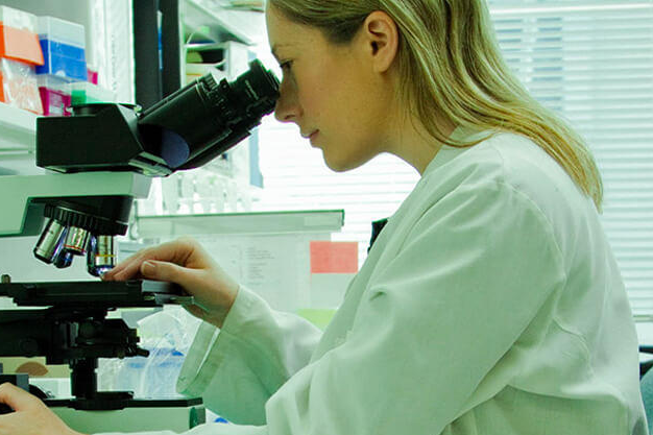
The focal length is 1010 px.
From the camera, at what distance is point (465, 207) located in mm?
937

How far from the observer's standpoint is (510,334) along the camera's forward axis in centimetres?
92

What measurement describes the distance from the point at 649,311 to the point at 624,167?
1.42ft

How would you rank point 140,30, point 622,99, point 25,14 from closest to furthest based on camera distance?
point 25,14 → point 140,30 → point 622,99

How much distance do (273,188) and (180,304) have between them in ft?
6.57

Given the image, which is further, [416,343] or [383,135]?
[383,135]

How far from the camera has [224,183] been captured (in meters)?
2.42

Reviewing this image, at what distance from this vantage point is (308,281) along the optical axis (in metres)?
2.36

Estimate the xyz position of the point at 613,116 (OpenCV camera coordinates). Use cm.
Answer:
(86, -30, 305)

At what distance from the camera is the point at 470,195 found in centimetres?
94

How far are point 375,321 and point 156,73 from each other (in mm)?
1323

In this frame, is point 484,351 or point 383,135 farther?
point 383,135

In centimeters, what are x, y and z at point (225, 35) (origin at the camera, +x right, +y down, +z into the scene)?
(-26, -47, 264)

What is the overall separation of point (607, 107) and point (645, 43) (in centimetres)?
22

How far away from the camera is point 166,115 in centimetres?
107

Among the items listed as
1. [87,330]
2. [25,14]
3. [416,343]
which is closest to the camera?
[416,343]

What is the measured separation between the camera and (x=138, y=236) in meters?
2.22

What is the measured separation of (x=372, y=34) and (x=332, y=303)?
1.35m

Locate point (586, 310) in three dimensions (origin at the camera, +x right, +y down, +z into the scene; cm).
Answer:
(25, 9, 100)

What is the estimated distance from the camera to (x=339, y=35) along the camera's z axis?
114cm

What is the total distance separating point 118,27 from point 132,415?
45.9 inches

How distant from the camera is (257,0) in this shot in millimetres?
2553

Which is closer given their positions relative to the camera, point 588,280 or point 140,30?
point 588,280
